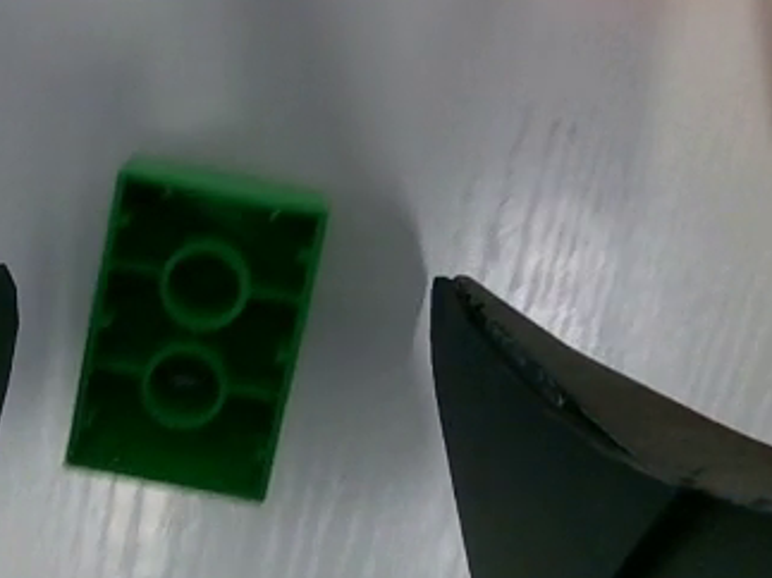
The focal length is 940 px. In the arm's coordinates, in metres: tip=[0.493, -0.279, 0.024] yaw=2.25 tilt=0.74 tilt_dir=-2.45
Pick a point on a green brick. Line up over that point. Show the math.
Green brick: at (194, 357)
Going straight down, the gripper lands at: (220, 291)
Offset right in the image: about -0.003 m
Offset up in the image: about -0.009 m
Image right, in the arm's axes = (cos(yaw), sin(yaw)) = (cos(2.25), sin(2.25)) = (-0.628, 0.778)
Image up, in the arm's axes = (-sin(yaw), cos(yaw)) = (-0.778, -0.628)
Move = offset right * image right + offset up * image up = -0.003 * (-0.628, 0.778) + (-0.009) * (-0.778, -0.628) = (0.009, 0.003) m
Goal = tip + move = (0.493, -0.279) + (0.009, 0.003) = (0.502, -0.276) m
Length of the move = sqrt(0.009^2 + 0.003^2) = 0.009 m
Lined up to begin with (within 0.02 m)? 0.009 < 0.02, so yes
